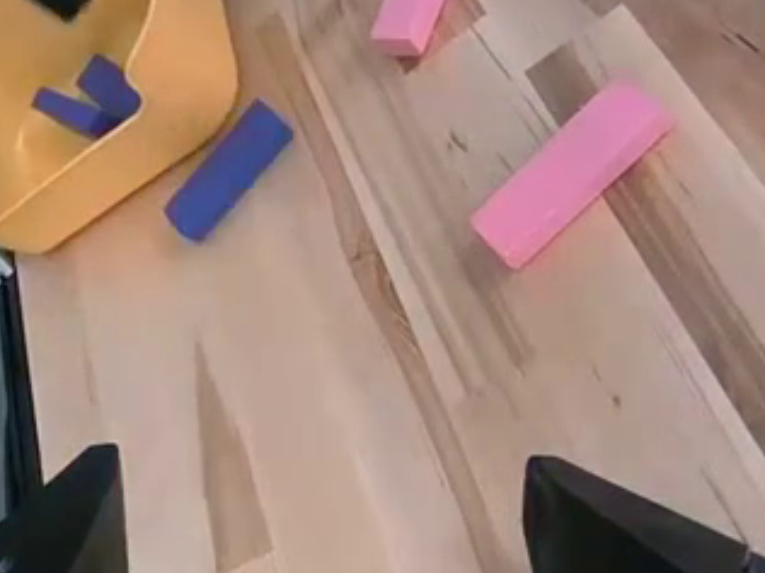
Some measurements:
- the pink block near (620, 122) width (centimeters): 2.6
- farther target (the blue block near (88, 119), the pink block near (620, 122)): blue block
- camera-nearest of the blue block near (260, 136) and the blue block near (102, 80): blue block near (260, 136)
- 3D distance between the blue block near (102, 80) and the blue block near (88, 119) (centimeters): 2.6
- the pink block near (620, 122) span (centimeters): 7.5
